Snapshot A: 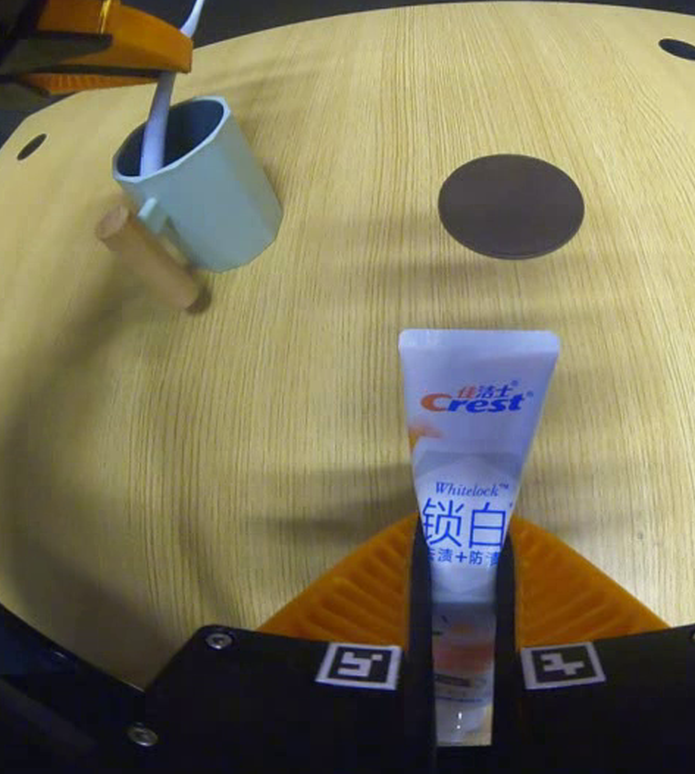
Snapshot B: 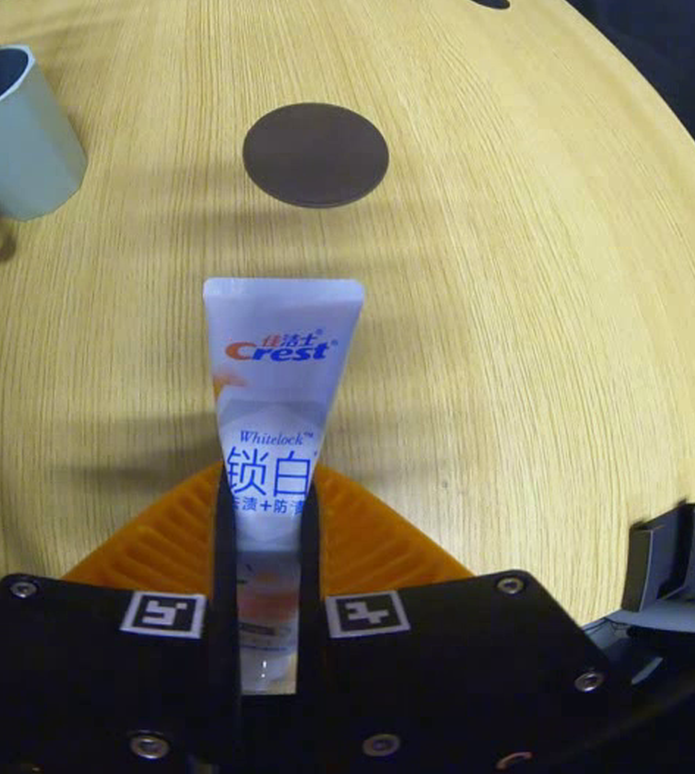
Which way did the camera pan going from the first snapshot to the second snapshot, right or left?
Right.
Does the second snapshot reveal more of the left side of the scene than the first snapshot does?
No.
